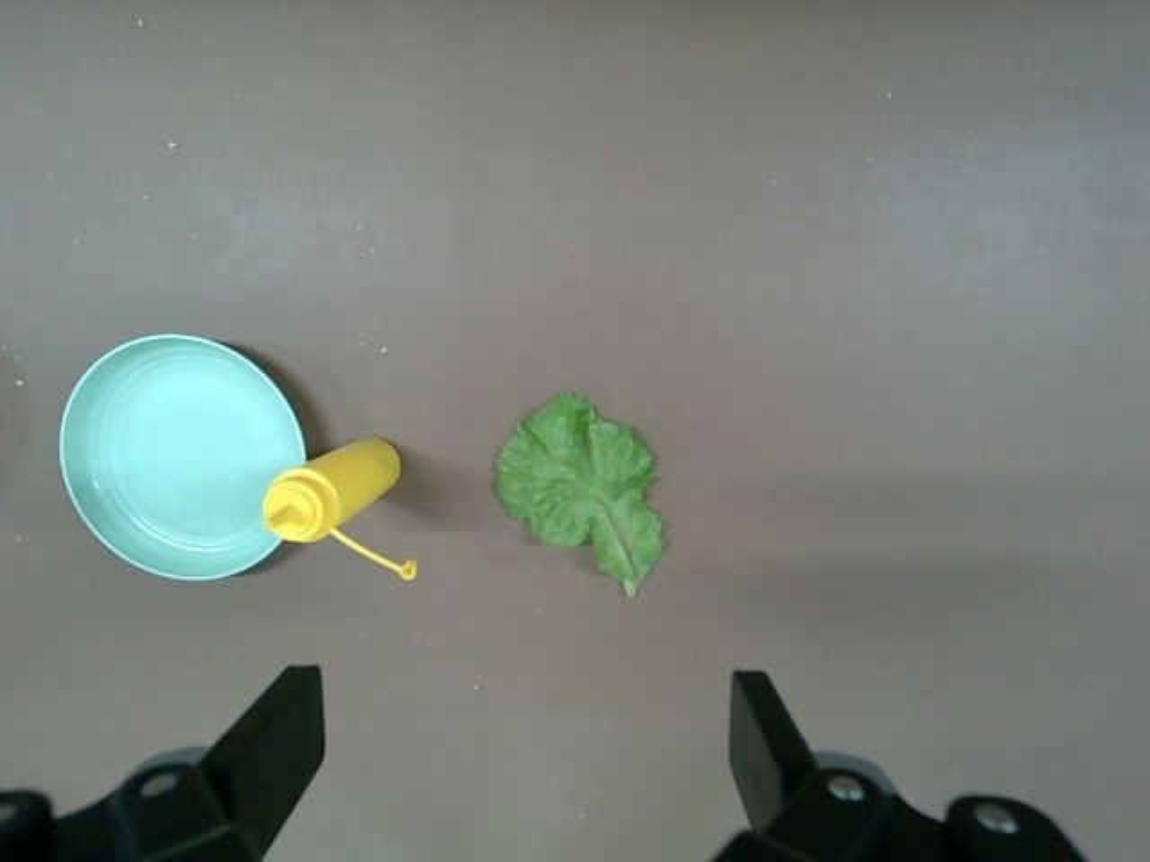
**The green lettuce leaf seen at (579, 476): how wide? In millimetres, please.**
144 millimetres

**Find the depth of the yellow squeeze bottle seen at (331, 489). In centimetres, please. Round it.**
42 centimetres

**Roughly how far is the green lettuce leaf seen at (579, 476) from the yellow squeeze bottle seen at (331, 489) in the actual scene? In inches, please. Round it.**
8 inches

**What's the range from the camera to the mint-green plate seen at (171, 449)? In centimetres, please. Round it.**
57 centimetres

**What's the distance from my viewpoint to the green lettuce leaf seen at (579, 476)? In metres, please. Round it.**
0.55 metres

